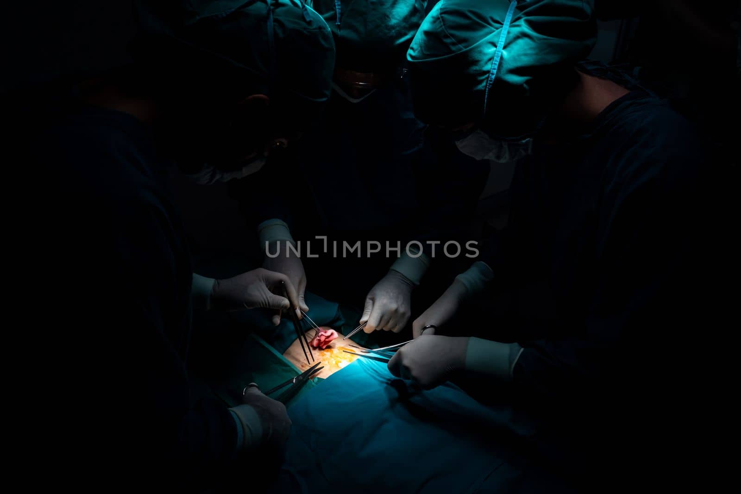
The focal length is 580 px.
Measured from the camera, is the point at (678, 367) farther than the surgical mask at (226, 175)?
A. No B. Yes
A

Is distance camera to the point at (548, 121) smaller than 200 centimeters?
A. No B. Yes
B

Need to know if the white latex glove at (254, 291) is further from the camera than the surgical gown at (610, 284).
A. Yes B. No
A

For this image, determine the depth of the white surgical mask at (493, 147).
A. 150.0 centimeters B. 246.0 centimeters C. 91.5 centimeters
C

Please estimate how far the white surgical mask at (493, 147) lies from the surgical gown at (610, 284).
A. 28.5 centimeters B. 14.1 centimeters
A

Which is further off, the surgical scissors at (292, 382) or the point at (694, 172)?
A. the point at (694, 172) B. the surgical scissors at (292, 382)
B

